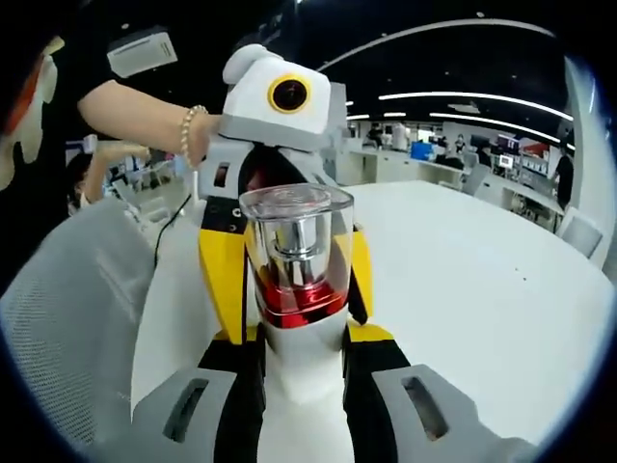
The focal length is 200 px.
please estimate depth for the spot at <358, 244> Roughly 4.6 in.
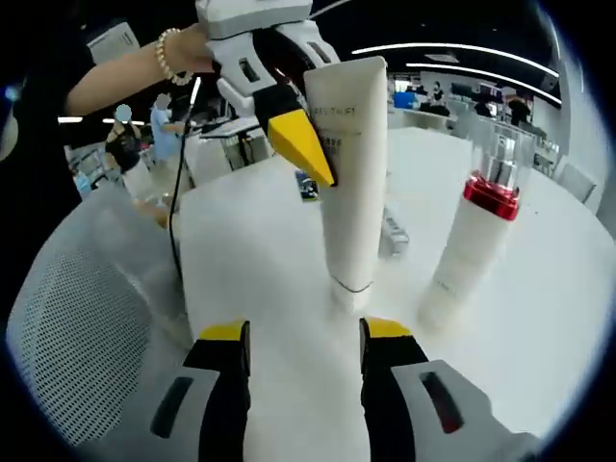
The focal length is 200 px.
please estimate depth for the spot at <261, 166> Roughly 23.0 in.
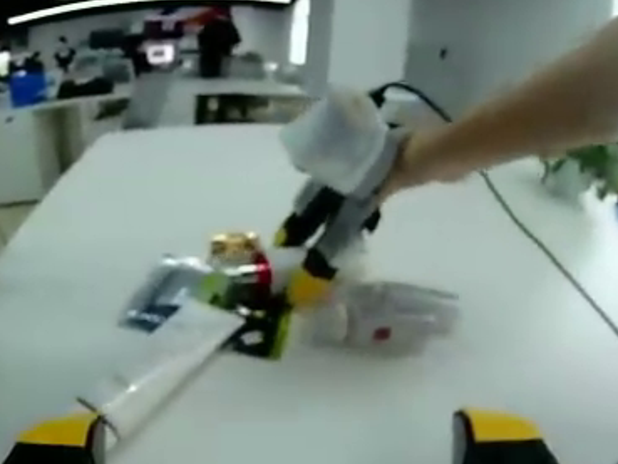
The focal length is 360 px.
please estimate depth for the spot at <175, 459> Roughly 7.4 in.
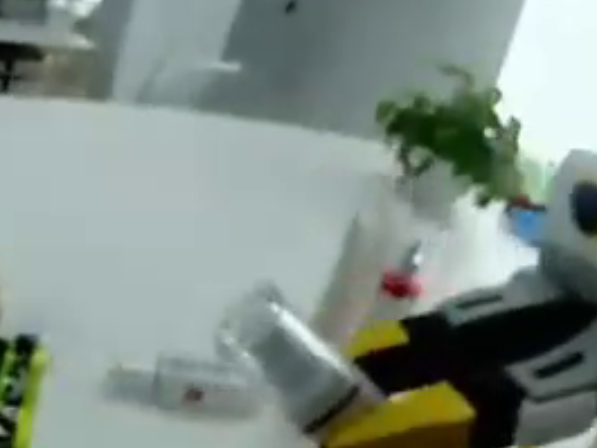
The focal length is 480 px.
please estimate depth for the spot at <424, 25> Roughly 108.7 in.
